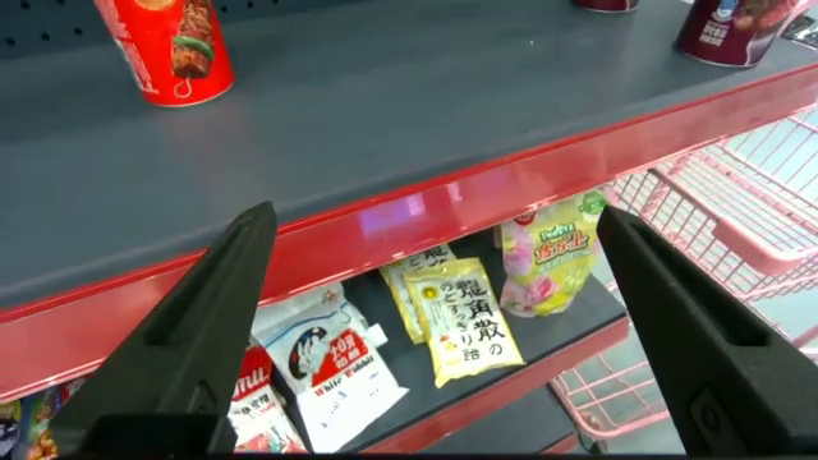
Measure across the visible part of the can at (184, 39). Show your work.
Real size ≈ 6.4 cm
Edge pixels: (125, 58), (219, 29)
Size in pixels = √((219 - 125)² + (58 - 29)²) = 98 px
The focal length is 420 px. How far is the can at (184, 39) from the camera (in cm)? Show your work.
Distance = focal length × real size / size in pixels = 420 × 6.4 / 98 = 27.4 cm
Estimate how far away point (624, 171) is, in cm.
30.4
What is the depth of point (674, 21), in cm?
40.7
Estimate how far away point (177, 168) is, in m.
0.254
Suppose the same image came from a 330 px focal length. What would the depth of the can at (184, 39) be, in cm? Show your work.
Distance = focal length × real size / size in pixels = 330 × 6.4 / 98 = 21.6 cm
